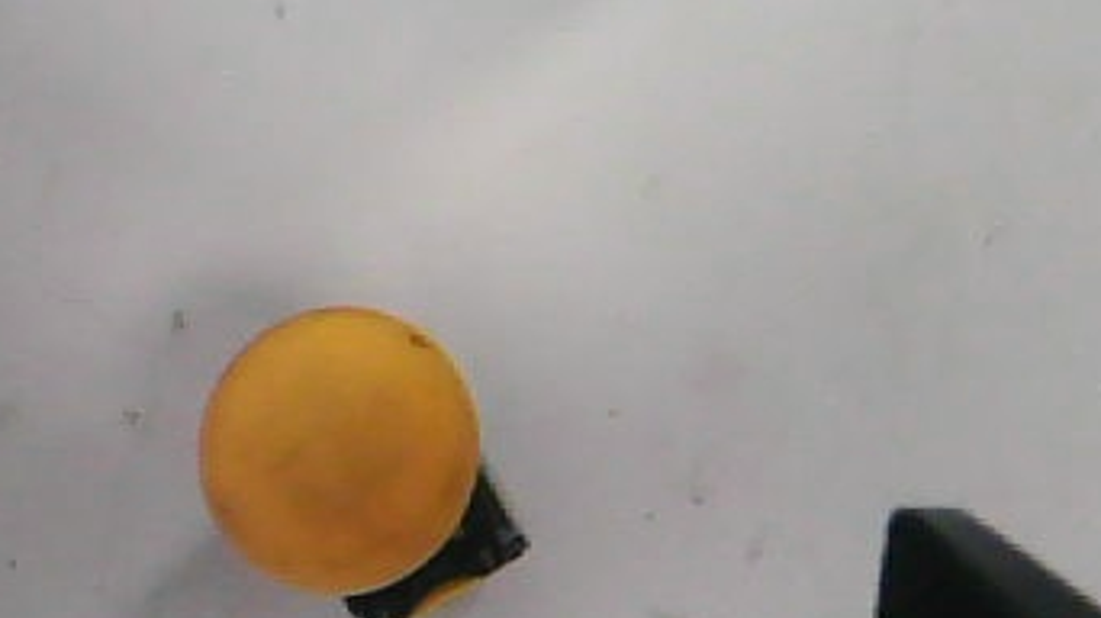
How wide must the gripper open to fit around the yellow button seen at (342, 439)?
About 1.5 in
How far into the scene is the yellow button seen at (342, 439), counting from the camera?
About 8.7 in
